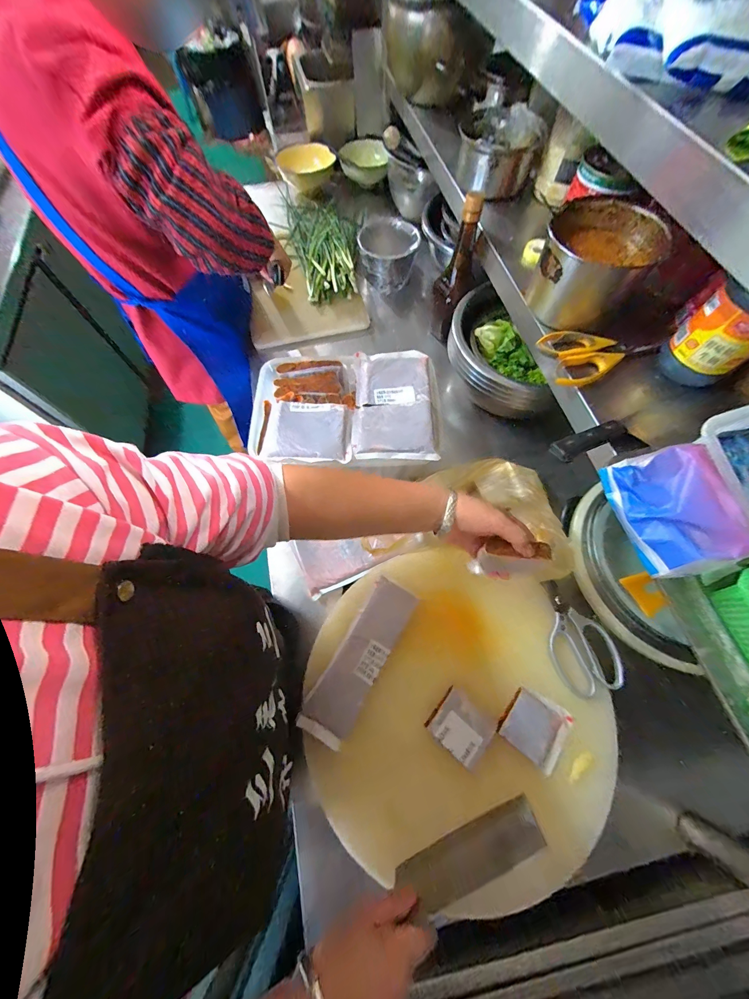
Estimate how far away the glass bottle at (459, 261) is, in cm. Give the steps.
Edge pixels: (483, 198), (434, 334)
Real size ≈ 30.1 cm
Apparent size = sqrt((483 - 434)^2 + (334 - 198)^2) = 145 px
Focal length ≈ 320 px
Distance = focal length * real size / apparent size = 320 * 30.1 / 145 = 66.4 cm
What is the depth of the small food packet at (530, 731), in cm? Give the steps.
Edge pixels: (503, 714), (564, 747)
Real size ≈ 8.9 cm
Apparent size = sqrt((564 - 503)^2 + (747 - 714)^2) = 69 px
Distance = focal length * real size / apparent size = 320 * 8.9 / 69 = 41.3 cm
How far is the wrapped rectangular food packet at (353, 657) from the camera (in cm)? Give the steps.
Edge pixels: (403, 588), (314, 739)
Real size ≈ 24.2 cm
Apparent size = sqrt((403 - 314)^2 + (739 - 588)^2) = 175 px
Distance = focal length * real size / apparent size = 320 * 24.2 / 175 = 44.3 cm
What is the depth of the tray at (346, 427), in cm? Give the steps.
Edge pixels: (252, 415), (437, 407)
Real size ≈ 32.8 cm
Apparent size = sqrt((437 - 252)^2 + (415 - 407)^2) = 185 px
Distance = focal length * real size / apparent size = 320 * 32.8 / 185 = 56.7 cm
